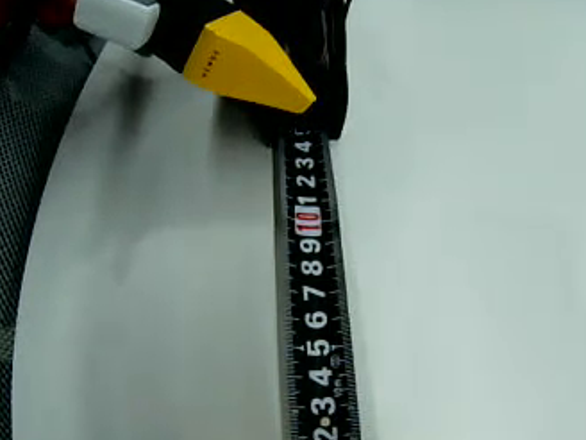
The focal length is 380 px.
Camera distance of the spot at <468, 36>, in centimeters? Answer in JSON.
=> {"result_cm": 21.5}
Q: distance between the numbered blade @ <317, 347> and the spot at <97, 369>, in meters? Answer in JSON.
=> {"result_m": 0.100}
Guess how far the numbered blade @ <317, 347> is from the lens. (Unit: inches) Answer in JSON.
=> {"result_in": 4.6}
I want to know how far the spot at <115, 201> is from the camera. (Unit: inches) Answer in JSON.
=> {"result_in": 7.2}
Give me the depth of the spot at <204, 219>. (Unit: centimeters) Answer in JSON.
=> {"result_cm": 16.8}
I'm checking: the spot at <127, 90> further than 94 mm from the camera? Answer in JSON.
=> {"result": true}
